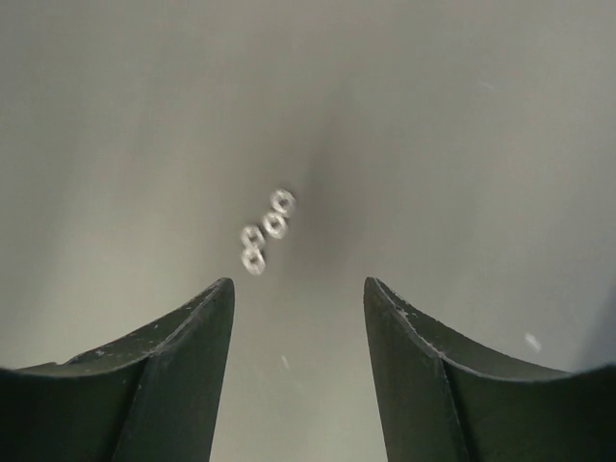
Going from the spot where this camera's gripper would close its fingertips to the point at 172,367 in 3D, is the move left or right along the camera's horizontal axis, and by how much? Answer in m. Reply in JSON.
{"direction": "left", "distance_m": 0.025}

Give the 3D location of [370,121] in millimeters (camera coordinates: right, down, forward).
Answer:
(38, -68, 229)

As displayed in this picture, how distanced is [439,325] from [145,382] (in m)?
0.068

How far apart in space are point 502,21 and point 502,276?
14.9cm

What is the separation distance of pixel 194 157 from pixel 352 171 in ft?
0.336

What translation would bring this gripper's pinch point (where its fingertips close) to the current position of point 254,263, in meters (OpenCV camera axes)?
(-0.031, -0.001, 0.097)

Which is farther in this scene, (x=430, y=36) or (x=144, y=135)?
(x=144, y=135)

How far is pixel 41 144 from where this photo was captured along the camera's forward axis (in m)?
0.257

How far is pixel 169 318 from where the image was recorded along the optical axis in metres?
0.101

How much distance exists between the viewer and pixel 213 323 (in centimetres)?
11.2

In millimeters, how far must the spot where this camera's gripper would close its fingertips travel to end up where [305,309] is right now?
101

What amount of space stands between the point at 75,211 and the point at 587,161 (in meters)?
0.327

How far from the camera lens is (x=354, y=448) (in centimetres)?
25.1

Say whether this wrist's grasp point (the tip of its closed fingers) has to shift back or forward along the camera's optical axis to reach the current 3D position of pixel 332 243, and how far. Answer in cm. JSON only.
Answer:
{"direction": "forward", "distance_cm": 9.0}

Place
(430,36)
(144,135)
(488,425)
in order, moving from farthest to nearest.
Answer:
(144,135), (430,36), (488,425)

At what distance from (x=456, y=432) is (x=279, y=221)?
0.189 meters

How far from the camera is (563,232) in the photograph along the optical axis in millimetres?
221

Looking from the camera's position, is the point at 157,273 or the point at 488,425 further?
the point at 157,273

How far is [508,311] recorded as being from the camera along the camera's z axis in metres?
0.230

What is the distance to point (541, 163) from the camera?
21.9cm

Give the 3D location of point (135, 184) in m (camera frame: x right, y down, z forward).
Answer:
(-0.116, -0.033, 0.252)

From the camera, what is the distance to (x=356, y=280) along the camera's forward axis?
0.239m

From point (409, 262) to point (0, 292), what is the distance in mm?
292

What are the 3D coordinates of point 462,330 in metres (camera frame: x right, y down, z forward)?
(0.097, 0.060, 0.234)

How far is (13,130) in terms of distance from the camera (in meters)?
0.259

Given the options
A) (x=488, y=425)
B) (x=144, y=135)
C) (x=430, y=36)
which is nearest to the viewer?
(x=488, y=425)
